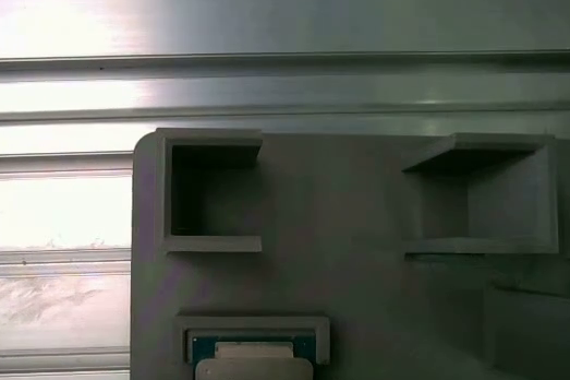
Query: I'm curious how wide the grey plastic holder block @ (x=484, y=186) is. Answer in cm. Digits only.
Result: 4.7
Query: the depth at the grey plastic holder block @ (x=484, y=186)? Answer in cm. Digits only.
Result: 16.1
